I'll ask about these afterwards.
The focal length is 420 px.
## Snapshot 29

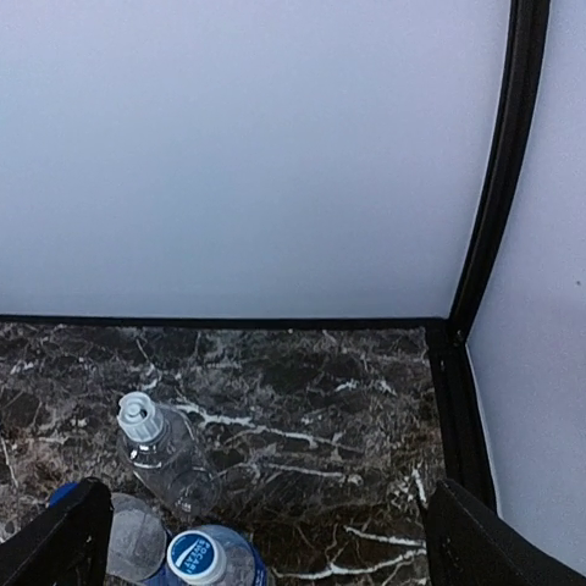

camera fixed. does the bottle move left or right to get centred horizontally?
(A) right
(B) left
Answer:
A
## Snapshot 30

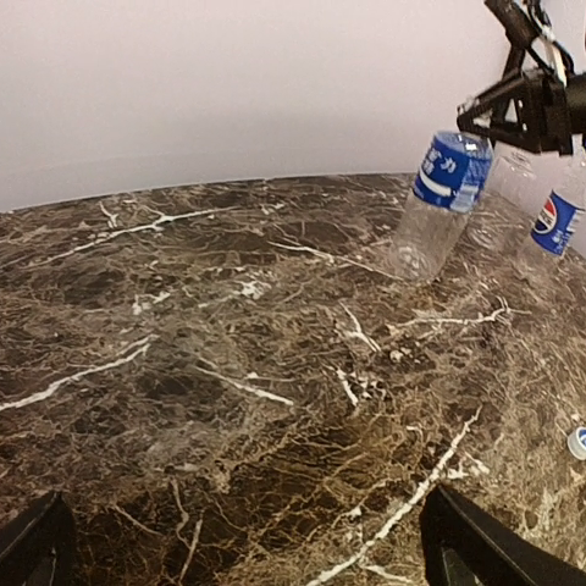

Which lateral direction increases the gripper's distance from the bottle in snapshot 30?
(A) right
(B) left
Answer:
B
